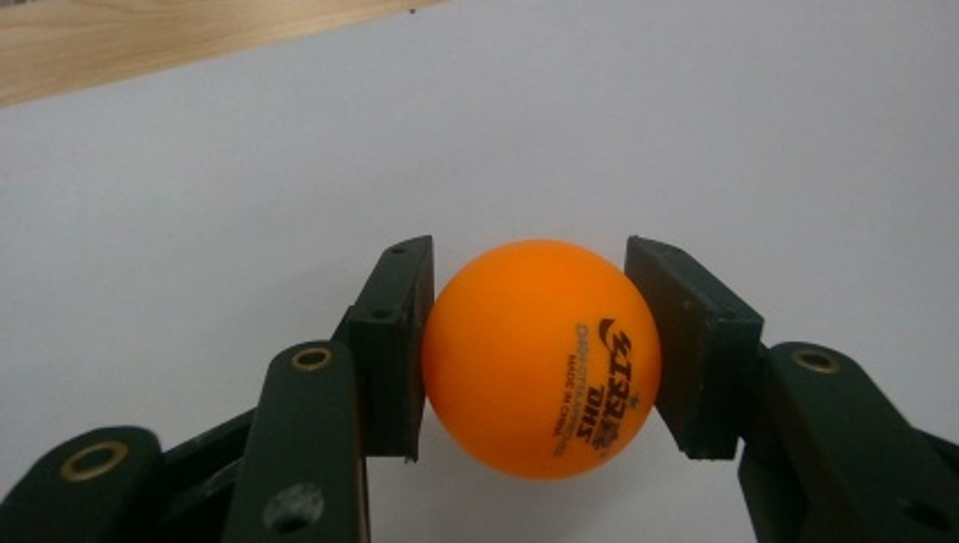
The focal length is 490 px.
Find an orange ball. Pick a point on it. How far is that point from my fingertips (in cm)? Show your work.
Where the fingertips would meet: at (523, 280), depth ~ 11.2 cm
Orange ball: at (541, 340), depth ~ 7.8 cm
Ahead = object depth - fingertip depth = 7.8 - 11.2 = -3.4 cm
Right of the fingertips ~ 0.0 cm
Down from the fingertips ~ 0.9 cm
Straight-line distance = sqrt(ahead**2 + right**2 + down**2) = sqrt((-3.4)**2 + 0.0**2 + 0.9**2) = 3.5 cm
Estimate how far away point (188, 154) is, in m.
0.166
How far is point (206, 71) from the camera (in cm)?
18.8
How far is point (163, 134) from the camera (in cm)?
17.0
